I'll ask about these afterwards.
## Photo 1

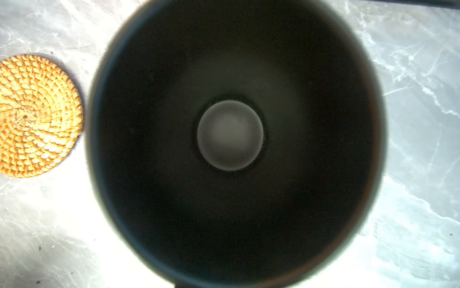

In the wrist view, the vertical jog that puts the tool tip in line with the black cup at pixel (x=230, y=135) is 1.0 inches up.
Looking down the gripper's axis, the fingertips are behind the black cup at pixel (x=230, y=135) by 2.6 inches.
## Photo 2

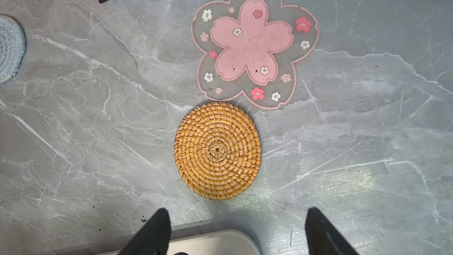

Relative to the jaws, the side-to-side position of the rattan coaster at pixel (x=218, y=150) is 0.8 inches left.
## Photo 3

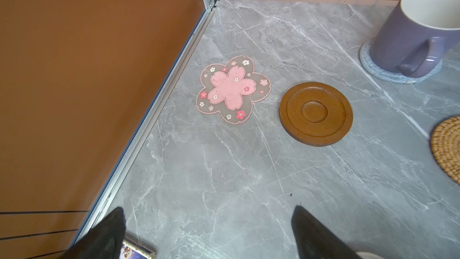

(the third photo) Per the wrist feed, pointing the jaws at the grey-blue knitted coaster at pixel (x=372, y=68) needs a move up.
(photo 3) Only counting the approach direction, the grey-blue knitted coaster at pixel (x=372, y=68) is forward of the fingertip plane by 9.5 inches.
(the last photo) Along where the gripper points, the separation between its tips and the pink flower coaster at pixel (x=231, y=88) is 11.2 inches.
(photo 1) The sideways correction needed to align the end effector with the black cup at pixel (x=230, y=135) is 0.3 inches right.
